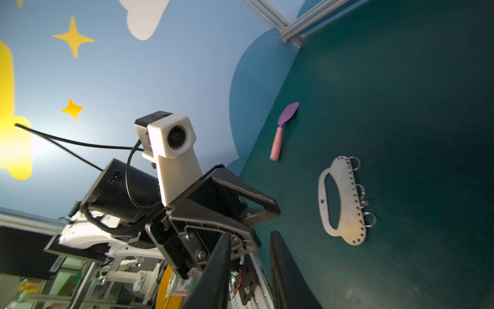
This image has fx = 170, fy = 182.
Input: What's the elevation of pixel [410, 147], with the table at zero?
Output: approximately 0.0 centimetres
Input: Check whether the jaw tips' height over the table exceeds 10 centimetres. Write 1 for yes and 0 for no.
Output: 1
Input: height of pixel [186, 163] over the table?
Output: approximately 28.5 centimetres
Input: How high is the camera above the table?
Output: approximately 30.7 centimetres
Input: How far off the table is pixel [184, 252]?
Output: approximately 25.7 centimetres
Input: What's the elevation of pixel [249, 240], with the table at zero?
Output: approximately 22.7 centimetres
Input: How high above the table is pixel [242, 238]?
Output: approximately 23.1 centimetres
